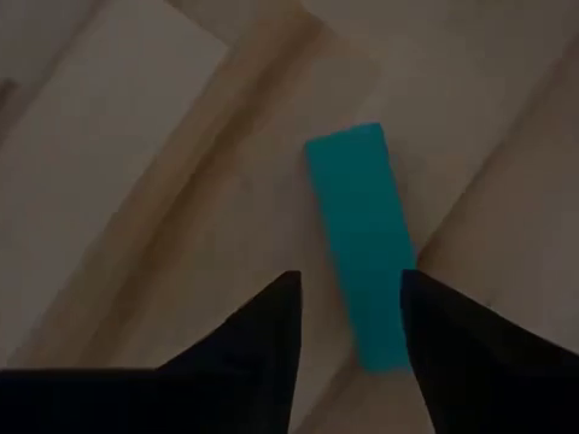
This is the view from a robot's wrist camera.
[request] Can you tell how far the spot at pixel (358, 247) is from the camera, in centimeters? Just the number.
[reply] 12.2
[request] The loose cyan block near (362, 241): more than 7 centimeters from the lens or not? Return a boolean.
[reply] true
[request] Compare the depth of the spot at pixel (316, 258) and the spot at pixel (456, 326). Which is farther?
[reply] spot at pixel (316, 258)
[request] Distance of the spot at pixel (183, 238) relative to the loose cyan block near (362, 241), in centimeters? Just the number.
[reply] 6.1
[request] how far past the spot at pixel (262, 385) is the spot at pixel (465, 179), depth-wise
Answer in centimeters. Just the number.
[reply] 7.2
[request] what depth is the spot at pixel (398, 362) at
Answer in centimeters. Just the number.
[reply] 12.3
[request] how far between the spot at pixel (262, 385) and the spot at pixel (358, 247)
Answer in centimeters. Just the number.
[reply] 6.6
